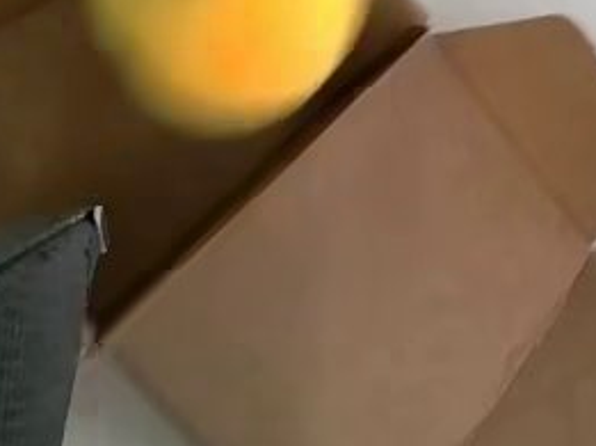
1. How far is the spot at pixel (396, 40) from me, looking through this camera? Tell me briefly.
About 28.3 cm from the camera.
2. How far is the spot at pixel (514, 291) from me, looking through this camera? Tell me briefly.
About 25.9 cm from the camera.
3. How far is the spot at pixel (501, 154) from me, looking through this camera? Tell me briefly.
About 27.3 cm from the camera.
4. How far is the spot at pixel (53, 435) from me, looking through this camera? Tell me briefly.
About 9.2 cm from the camera.
5. How far is the spot at pixel (439, 275) from me, looking through this camera? Tell me briefly.
About 25.0 cm from the camera.
6. How far is the spot at pixel (304, 81) from me, looking through this camera? Tell me briefly.
About 21.9 cm from the camera.
7. For this image, determine the depth of the spot at pixel (387, 373). Tell me briefly.
Depth: 23.4 cm.
8. Can you estimate how far the spot at pixel (514, 291) is from the spot at pixel (396, 40)? Tell me briefly.
8.7 cm or so.
